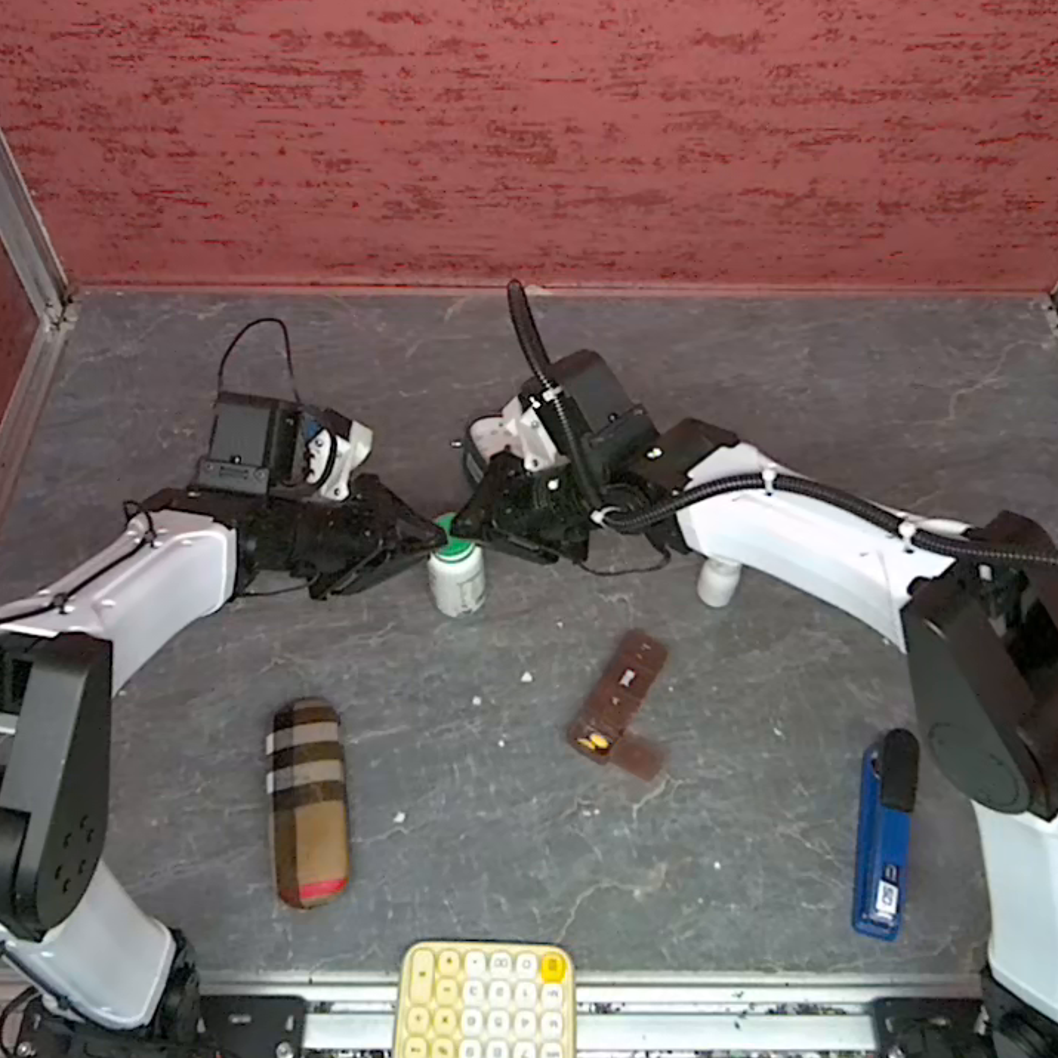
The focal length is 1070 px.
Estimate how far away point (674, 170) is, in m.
1.13
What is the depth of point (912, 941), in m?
0.81
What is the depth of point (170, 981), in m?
0.66
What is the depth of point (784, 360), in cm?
118.1
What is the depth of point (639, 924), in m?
0.82
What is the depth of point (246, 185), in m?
1.16
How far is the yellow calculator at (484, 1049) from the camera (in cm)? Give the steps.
Actual size ~ 12.9 cm
Edge pixels: (391, 1049), (577, 1049)
Apparent size = 577 - 391 = 186 px
Distance from the camera = focal length * actual size / apparent size = 1070 * 12.9 / 186 = 74.2 cm
